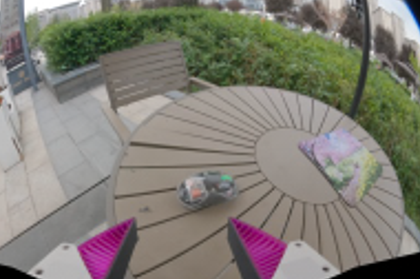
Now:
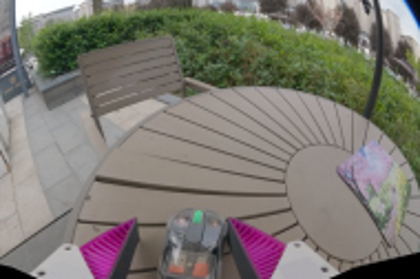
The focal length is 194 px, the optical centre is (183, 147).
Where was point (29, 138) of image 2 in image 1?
[41, 129]
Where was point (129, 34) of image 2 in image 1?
[137, 32]
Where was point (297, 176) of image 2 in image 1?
[264, 145]
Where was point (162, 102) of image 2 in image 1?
[168, 98]
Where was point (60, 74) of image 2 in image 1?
[71, 69]
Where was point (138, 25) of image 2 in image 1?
[146, 23]
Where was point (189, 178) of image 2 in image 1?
[191, 143]
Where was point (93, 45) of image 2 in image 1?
[103, 42]
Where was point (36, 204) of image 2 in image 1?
[50, 189]
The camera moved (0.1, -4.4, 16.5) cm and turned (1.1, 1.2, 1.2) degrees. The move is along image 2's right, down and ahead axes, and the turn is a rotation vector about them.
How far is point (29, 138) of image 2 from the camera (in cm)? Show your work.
Match in image 1: (41, 129)
Lens distortion: too large to triangulate
Depth by eye ≈ 179.5 cm
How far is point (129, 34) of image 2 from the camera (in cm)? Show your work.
Match in image 1: (137, 32)
Lens distortion: too large to triangulate
Depth by eye ≈ 297.5 cm
